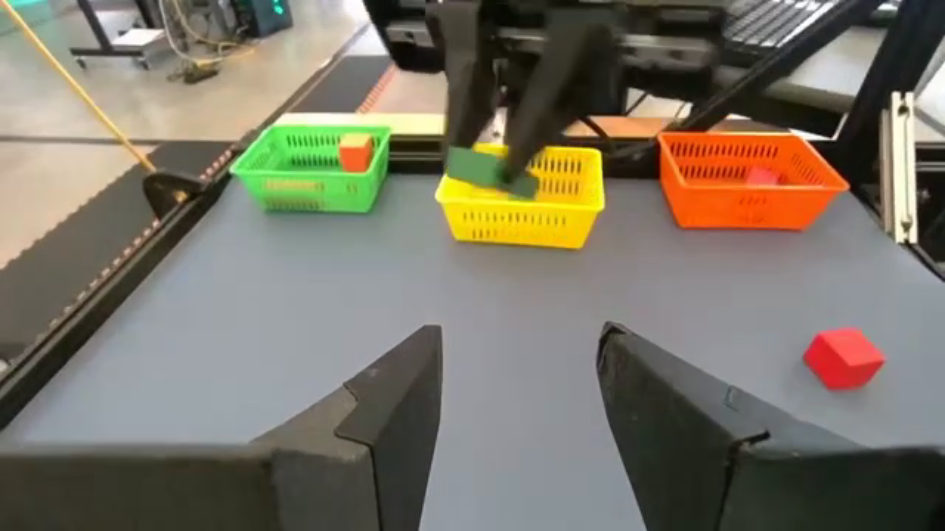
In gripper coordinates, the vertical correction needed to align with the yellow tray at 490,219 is 0.05 metres down.
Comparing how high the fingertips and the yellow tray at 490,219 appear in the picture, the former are lower.
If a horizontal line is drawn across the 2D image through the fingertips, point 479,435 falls below it.
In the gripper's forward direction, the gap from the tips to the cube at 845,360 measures 0.18 metres.
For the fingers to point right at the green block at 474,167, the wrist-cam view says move up.
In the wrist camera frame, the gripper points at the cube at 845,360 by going down.
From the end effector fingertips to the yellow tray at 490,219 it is 0.34 metres.
